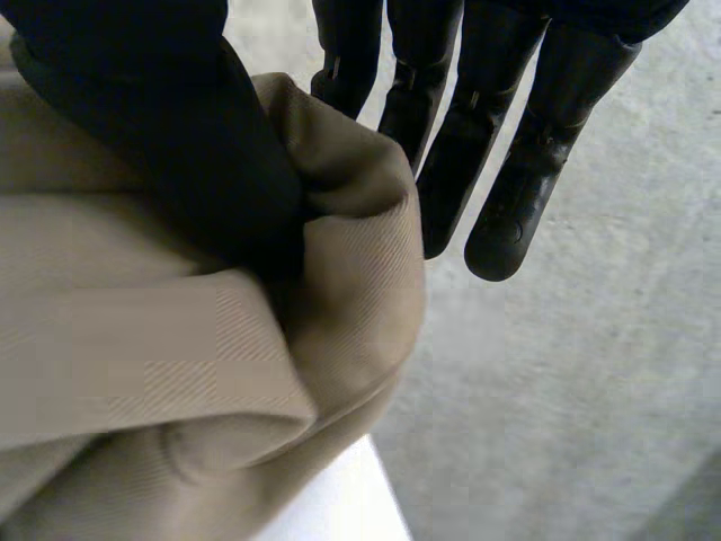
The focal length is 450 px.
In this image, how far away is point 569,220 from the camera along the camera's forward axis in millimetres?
586

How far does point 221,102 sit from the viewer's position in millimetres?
69

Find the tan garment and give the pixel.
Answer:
[170,373]

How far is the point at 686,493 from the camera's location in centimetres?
85.8

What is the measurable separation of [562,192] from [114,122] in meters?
0.593

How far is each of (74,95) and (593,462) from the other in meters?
0.910

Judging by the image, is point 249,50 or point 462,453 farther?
point 462,453

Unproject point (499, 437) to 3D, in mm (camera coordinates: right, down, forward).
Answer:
(224, 267, 691)

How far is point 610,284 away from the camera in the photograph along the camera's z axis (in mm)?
638

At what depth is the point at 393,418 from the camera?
0.634 meters

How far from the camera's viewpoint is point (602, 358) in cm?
68.3

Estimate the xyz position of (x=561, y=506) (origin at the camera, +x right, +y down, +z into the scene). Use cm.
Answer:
(36.7, 43.0, 78.8)

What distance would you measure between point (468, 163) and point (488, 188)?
0.434m

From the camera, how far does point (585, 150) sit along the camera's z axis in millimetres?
558

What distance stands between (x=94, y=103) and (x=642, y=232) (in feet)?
2.331

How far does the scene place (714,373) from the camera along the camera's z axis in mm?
756

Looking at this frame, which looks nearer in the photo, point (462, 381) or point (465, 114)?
point (465, 114)

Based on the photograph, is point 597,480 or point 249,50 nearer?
point 249,50
